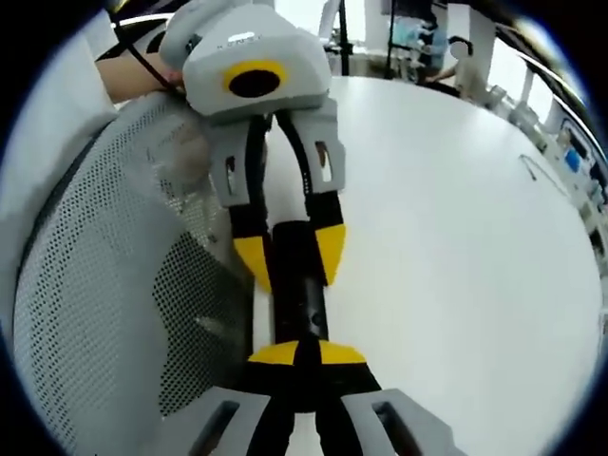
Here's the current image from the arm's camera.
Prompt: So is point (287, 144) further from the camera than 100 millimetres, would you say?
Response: Yes

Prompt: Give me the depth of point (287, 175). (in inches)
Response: 8.9 inches

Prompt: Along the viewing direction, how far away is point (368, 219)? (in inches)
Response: 7.4 inches

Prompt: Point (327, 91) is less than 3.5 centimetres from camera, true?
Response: No

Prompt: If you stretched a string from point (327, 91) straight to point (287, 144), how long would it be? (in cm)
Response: 18.4 centimetres

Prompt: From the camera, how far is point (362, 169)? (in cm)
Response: 22.5 centimetres

